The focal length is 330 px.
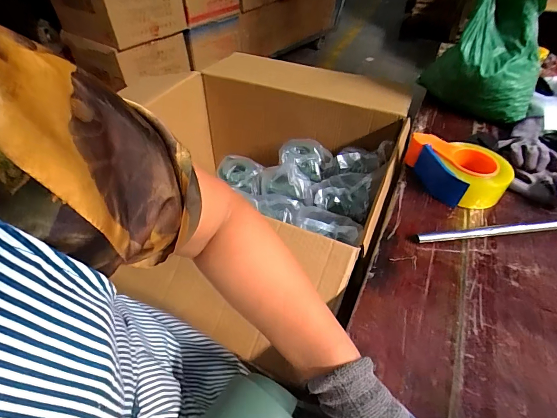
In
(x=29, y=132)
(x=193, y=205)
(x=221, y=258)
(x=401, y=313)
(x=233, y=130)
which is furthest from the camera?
(x=233, y=130)

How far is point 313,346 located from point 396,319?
7.34 inches

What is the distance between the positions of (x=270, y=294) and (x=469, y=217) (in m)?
0.430

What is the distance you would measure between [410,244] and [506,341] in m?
0.170

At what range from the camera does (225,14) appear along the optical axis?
6.678 ft

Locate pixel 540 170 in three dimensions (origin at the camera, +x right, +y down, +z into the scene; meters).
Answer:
(0.481, -0.070, 0.607)

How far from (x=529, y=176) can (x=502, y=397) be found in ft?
1.390

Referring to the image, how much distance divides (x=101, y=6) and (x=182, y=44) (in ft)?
1.536

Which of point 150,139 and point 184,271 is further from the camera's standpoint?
point 184,271

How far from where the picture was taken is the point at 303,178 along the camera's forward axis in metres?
0.715

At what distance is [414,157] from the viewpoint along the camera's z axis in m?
0.635

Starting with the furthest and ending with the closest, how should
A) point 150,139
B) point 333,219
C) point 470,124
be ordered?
point 470,124 → point 333,219 → point 150,139

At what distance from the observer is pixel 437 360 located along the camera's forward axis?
1.267 ft

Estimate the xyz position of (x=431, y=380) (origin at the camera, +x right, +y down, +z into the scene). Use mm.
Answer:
(172, 193, 371)

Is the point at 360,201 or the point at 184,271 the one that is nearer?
the point at 184,271

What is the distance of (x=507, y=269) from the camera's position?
48.3 cm

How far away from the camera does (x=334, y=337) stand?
28.4 centimetres

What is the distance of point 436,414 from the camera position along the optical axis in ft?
1.141

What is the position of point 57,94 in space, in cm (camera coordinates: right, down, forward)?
(-10.4, -5.4, 15.6)

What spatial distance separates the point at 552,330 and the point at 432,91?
61.0 cm

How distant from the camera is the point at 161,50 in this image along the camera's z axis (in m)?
1.974

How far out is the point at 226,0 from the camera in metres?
2.095
